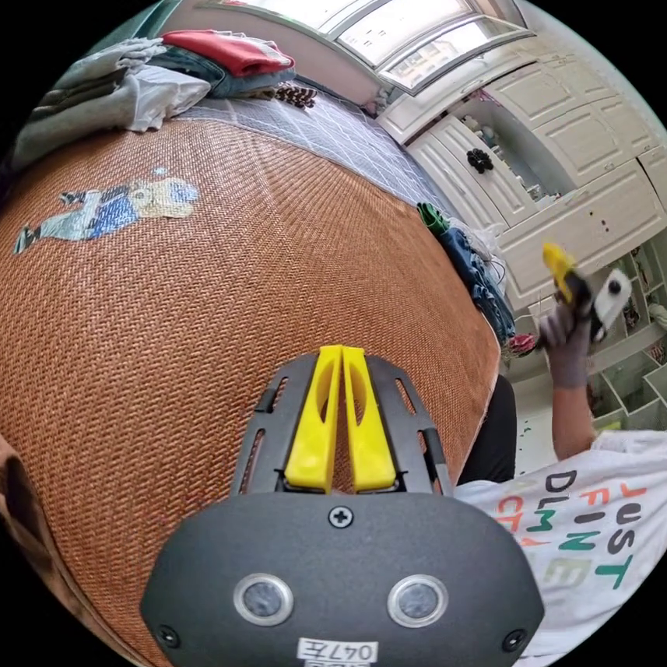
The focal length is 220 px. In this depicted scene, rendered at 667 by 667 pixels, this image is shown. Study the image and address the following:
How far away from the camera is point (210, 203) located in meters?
0.211

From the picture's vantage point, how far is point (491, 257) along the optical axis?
1.105 metres

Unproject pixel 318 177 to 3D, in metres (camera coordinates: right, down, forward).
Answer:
(-0.036, -0.338, 0.410)

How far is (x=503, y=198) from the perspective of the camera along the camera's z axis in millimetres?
1172

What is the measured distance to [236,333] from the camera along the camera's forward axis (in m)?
0.178

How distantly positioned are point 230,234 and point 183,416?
186 millimetres

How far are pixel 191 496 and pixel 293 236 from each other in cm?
29.5

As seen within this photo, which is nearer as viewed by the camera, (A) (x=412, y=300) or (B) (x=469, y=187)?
(A) (x=412, y=300)

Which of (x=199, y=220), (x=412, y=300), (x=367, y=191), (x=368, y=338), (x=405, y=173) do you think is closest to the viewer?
(x=199, y=220)

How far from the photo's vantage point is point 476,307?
2.639 feet

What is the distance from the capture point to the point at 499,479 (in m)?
0.354

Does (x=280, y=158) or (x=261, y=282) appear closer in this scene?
(x=261, y=282)

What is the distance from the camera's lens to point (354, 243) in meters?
0.372

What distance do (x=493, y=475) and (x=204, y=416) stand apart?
593 mm

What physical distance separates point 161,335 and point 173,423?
0.215 ft

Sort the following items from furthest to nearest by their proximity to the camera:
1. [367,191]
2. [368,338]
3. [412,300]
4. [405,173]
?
[405,173]
[367,191]
[412,300]
[368,338]

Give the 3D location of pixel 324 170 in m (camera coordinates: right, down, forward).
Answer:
(-0.025, -0.398, 0.452)

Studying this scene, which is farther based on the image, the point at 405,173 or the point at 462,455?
the point at 405,173

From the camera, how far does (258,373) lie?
175 millimetres

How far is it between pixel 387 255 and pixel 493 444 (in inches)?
20.47

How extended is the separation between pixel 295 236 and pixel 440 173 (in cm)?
191.7

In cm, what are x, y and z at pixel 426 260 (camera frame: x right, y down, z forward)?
(27.3, -22.0, 59.3)

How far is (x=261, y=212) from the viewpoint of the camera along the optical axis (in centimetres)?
25.7
